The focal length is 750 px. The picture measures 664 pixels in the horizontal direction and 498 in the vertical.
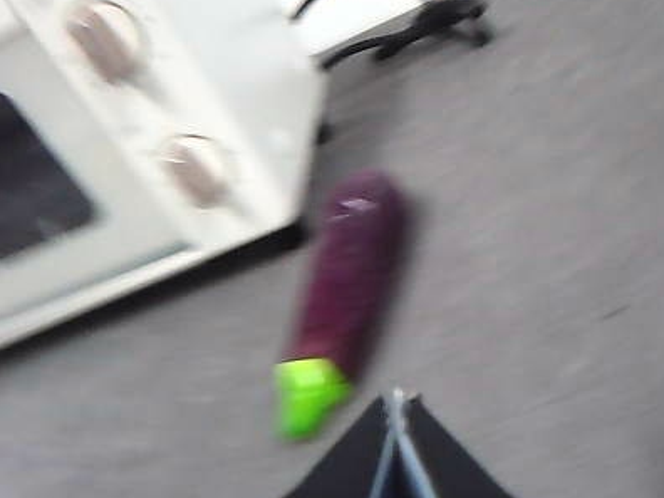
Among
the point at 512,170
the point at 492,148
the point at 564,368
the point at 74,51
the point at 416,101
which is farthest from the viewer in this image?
the point at 416,101

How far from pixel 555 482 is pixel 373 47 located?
539mm

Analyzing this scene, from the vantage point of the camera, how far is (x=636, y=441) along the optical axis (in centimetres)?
24.6

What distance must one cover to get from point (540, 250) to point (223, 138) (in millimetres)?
176

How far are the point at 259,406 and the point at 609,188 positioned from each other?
0.660ft

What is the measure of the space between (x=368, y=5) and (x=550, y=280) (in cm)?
51.0

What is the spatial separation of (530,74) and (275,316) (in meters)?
0.247

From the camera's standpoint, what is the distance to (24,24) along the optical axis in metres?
0.383

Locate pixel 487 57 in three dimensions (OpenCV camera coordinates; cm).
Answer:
(11.8, -14.6, 57.1)

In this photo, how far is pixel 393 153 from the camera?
20.17 inches

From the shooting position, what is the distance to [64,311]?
48.4 cm

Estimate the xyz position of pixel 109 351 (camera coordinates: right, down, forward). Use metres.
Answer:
(-0.135, 0.063, 0.476)

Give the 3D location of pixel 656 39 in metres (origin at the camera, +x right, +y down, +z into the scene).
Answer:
(0.204, -0.133, 0.466)

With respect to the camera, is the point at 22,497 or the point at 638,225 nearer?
the point at 638,225

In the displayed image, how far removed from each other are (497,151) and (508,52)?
5.68 inches

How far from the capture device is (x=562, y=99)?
0.461m

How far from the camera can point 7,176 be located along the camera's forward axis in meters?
0.435

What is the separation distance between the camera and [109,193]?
1.426 feet

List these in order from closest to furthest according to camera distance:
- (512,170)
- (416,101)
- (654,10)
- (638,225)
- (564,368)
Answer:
(564,368) < (638,225) < (512,170) < (654,10) < (416,101)

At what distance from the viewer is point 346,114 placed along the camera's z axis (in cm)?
61.2

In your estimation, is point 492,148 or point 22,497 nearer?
point 22,497

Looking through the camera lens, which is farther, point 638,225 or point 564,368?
point 638,225

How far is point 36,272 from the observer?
47.2 cm
